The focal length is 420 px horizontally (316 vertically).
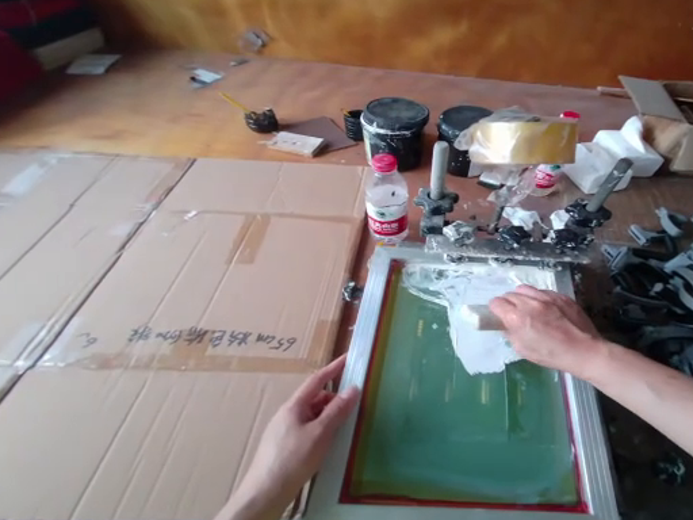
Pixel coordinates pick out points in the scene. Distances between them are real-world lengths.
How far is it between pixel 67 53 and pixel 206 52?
29.9 centimetres

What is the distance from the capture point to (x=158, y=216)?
778 millimetres

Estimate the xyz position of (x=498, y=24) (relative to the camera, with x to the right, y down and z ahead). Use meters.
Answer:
(0.368, -0.783, 0.913)

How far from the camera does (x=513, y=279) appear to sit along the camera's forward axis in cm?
51.1

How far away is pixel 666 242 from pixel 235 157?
84.8cm

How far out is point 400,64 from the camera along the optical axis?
3.610 feet

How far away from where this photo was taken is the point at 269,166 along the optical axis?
0.85 m

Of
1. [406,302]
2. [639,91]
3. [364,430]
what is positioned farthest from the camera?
[639,91]

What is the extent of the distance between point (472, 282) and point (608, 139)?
594 mm

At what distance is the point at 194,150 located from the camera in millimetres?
910

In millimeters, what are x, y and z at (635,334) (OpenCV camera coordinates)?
(391, 140, 522)

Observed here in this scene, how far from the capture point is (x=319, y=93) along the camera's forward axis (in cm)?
102.1

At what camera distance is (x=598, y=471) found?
363 millimetres

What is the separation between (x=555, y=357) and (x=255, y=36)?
4.097ft

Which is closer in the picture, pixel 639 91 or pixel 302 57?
pixel 639 91

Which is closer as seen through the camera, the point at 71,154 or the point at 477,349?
the point at 477,349

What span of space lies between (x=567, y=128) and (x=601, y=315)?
356 millimetres

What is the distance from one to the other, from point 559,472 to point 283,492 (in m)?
0.23

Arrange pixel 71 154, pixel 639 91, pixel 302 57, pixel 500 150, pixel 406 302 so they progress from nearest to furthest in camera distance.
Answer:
1. pixel 500 150
2. pixel 406 302
3. pixel 639 91
4. pixel 71 154
5. pixel 302 57

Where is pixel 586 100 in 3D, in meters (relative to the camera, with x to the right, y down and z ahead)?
(0.636, -0.570, 0.966)

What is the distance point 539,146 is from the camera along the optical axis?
0.34m

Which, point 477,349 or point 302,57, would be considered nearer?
point 477,349

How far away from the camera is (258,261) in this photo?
2.278ft
